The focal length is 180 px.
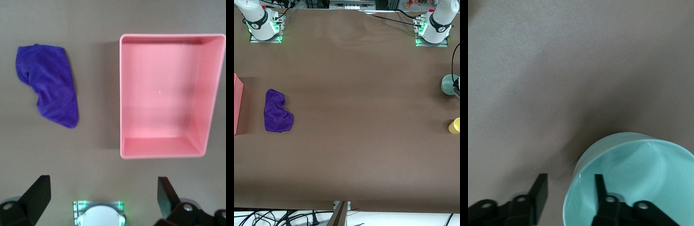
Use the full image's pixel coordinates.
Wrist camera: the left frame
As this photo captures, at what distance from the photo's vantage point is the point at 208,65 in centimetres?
46.0

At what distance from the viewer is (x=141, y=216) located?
0.732 metres

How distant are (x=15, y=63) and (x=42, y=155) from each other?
306 mm

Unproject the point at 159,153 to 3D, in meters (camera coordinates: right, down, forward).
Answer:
(0.134, 0.115, 0.516)

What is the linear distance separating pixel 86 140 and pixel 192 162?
382 mm

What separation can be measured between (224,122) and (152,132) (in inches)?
9.33

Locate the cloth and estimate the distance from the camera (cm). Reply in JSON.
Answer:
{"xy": [48, 89], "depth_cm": 51.0}

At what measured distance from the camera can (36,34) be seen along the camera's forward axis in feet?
1.605

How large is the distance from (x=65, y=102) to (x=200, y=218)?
18.99 inches

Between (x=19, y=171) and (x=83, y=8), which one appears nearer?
(x=83, y=8)

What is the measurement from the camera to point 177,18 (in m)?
0.472

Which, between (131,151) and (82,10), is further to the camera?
(131,151)

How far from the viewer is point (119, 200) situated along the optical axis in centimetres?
70.1

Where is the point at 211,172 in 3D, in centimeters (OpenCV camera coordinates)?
(35.9, 21.6, 65.1)

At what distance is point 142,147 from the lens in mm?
547

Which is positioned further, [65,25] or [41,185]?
[65,25]

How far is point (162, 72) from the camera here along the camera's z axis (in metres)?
0.521

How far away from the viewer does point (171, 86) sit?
1.754 ft
